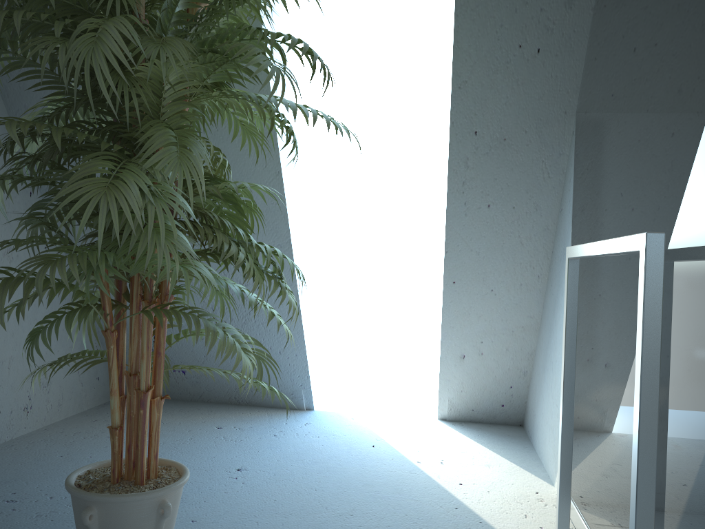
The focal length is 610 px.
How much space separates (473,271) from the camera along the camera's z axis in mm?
2631

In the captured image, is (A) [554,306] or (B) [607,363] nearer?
(B) [607,363]

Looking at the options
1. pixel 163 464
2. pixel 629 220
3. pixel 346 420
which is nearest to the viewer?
pixel 629 220

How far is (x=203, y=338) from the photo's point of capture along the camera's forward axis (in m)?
3.11

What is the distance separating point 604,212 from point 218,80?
3.64ft

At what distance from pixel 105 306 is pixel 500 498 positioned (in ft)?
4.90

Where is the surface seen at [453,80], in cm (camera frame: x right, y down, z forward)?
(36, -65, 216)

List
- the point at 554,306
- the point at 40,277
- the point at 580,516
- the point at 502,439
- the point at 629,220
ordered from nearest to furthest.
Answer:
the point at 40,277 < the point at 629,220 < the point at 580,516 < the point at 554,306 < the point at 502,439

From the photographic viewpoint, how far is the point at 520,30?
6.65 feet

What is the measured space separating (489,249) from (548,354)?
493 millimetres

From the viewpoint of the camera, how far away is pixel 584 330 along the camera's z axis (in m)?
1.91

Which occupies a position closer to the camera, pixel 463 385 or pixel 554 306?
pixel 554 306

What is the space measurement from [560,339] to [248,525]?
4.20 ft

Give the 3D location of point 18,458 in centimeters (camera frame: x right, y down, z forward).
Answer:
(-128, 75, 235)

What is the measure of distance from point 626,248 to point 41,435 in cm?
254

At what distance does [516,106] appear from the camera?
218 centimetres

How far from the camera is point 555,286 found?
241 centimetres

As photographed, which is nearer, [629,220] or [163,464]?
[629,220]

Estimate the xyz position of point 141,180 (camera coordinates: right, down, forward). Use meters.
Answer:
(-0.38, -0.15, 1.11)

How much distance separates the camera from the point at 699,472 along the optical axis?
1.04 meters

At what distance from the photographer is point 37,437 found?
2.63m

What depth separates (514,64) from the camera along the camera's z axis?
2.09 metres

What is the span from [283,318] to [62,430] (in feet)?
3.63
